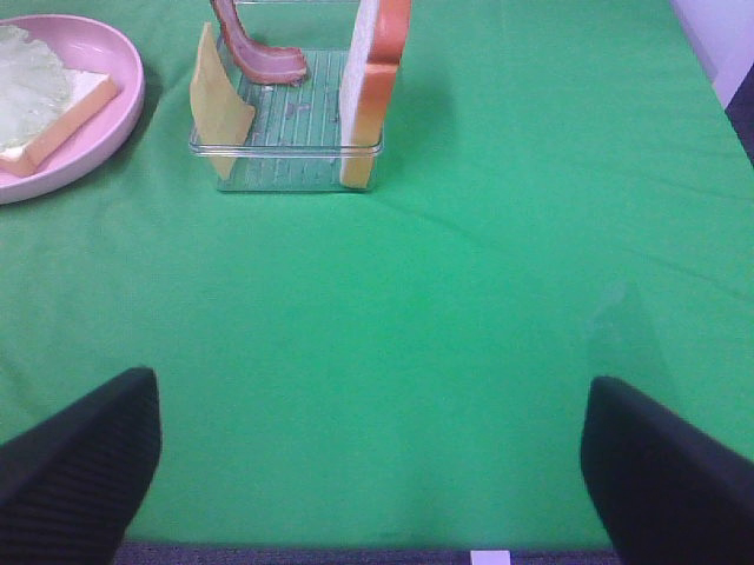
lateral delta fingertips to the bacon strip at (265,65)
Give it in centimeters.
9 cm left

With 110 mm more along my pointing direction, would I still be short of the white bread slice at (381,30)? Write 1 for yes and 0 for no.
1

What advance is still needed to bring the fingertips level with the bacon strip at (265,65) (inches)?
17 in

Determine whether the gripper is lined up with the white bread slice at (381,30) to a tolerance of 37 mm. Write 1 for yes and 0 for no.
0

